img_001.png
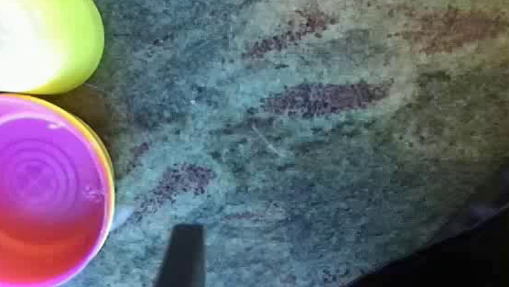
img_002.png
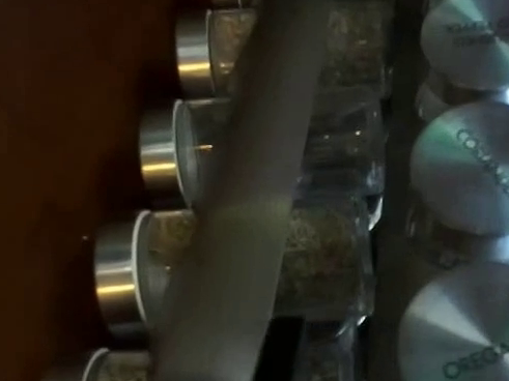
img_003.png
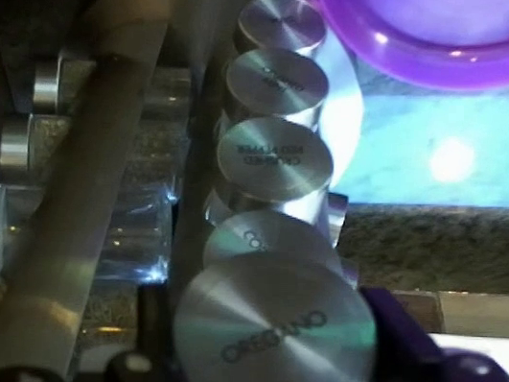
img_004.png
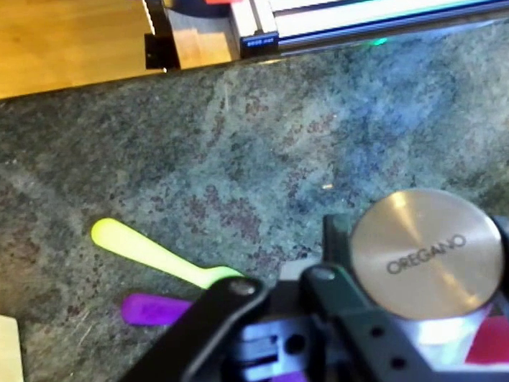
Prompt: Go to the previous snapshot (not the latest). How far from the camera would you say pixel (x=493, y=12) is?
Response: about 42.1 cm

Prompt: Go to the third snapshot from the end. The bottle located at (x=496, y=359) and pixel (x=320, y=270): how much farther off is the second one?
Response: about 7.2 cm

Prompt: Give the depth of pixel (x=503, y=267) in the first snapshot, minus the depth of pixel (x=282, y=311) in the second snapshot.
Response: 15.4 cm

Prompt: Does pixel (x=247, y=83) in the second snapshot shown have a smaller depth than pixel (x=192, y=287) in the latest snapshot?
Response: yes

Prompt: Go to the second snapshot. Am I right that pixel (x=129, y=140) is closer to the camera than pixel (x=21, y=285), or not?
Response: no

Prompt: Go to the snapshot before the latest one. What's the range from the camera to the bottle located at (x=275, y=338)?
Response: about 14.5 cm

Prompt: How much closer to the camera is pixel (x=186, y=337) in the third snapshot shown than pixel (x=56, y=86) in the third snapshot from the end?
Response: 17.7 cm

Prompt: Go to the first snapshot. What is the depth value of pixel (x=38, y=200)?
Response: about 44.2 cm

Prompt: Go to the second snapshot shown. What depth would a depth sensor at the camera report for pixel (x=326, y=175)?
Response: about 27.6 cm

